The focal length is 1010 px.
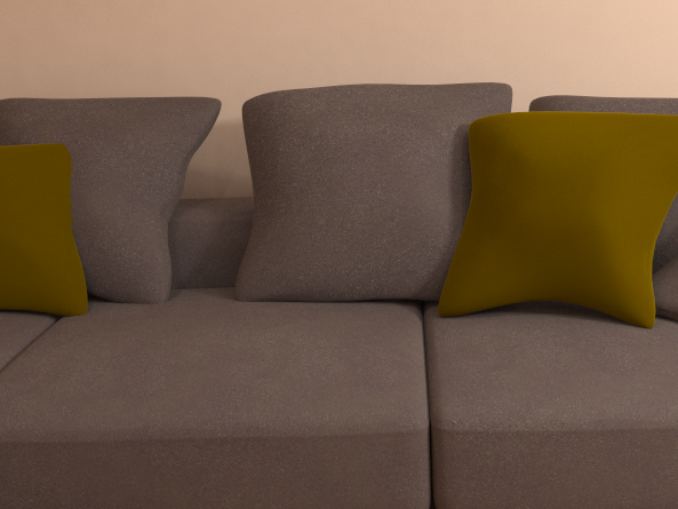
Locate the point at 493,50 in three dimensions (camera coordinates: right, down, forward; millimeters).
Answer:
(498, -656, 3245)

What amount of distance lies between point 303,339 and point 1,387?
68cm

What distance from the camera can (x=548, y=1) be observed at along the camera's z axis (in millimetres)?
3195

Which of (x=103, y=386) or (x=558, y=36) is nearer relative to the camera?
(x=103, y=386)

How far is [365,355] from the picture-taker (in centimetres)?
231

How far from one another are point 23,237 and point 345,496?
4.00ft

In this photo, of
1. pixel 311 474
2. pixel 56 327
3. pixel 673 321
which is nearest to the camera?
pixel 311 474

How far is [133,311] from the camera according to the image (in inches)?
108

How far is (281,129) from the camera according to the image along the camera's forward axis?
2.79m

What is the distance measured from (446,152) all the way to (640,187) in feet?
1.80

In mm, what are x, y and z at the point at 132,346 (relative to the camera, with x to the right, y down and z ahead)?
(-488, 216, 2415)

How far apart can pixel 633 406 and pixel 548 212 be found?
586mm

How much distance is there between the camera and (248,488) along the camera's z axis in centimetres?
207

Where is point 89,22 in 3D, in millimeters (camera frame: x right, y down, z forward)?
(-808, -753, 3300)

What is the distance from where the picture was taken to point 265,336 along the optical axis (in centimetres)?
242

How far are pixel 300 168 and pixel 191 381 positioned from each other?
78cm

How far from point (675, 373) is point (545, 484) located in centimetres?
37

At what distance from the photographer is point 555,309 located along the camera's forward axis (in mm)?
2539

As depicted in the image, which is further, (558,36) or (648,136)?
(558,36)

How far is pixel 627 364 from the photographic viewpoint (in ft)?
7.10

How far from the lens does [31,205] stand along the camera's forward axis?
2.79 metres

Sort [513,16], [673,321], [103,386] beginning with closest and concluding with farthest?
1. [103,386]
2. [673,321]
3. [513,16]

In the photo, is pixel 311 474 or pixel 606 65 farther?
pixel 606 65
